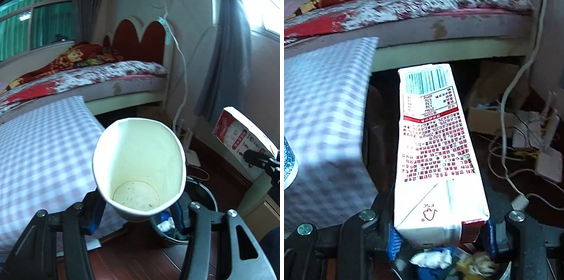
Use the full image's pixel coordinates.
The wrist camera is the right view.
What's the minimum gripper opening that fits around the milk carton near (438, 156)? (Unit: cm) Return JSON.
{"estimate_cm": 3.5}
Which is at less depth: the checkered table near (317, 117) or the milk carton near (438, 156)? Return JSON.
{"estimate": "milk carton"}
